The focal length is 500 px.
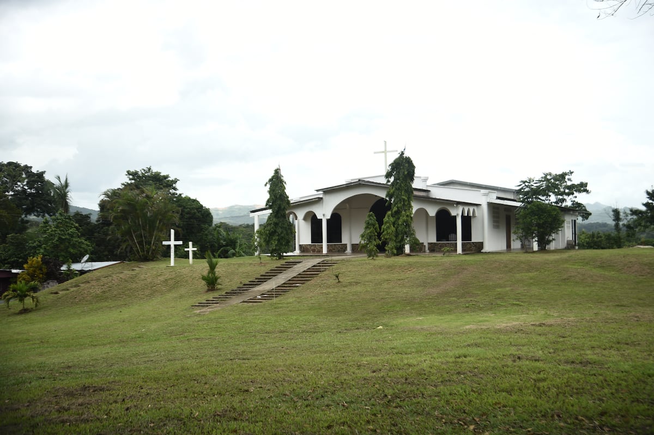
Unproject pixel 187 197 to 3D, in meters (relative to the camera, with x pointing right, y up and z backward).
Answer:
(-14.39, 2.08, -51.56)

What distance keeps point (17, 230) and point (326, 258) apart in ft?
110

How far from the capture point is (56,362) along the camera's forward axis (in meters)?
9.98

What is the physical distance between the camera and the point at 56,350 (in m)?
12.1

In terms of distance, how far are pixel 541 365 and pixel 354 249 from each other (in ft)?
90.9

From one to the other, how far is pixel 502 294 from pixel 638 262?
6.87 metres

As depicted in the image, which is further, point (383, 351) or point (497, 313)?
point (497, 313)

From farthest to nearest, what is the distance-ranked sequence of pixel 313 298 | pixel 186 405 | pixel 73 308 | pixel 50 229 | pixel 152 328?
pixel 50 229, pixel 73 308, pixel 313 298, pixel 152 328, pixel 186 405

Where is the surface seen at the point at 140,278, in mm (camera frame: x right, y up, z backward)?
(-10020, -3286, -26969)

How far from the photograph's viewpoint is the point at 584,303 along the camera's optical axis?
14547 mm

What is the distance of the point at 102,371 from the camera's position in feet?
28.1

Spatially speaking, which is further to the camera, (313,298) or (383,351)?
(313,298)

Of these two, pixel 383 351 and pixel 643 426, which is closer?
pixel 643 426

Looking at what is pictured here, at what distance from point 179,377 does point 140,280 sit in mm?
20243

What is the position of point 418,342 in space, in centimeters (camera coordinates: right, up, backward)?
(180, -248, -990)

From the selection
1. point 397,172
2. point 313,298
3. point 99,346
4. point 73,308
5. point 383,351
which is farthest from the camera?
point 397,172

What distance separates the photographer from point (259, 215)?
116 feet

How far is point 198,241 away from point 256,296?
29333 mm

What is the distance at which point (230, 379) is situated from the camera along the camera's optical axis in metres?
7.51

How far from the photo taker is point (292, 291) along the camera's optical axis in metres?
20.7

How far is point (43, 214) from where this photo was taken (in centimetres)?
5097

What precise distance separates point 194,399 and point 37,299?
22045 mm

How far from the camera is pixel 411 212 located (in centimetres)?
2691
